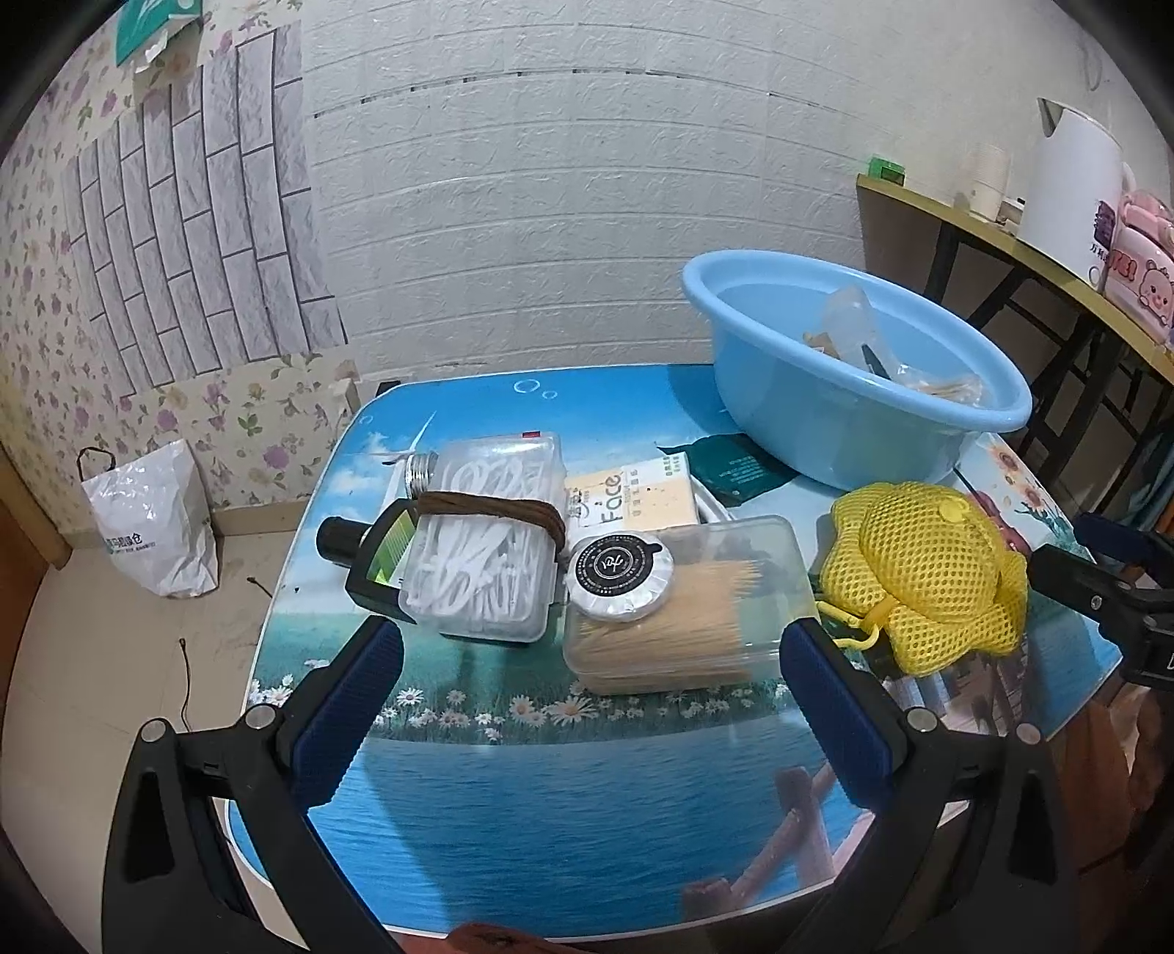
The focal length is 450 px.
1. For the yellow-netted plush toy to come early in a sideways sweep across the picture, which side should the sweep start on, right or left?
right
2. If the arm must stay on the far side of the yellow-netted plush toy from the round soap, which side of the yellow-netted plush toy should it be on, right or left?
right
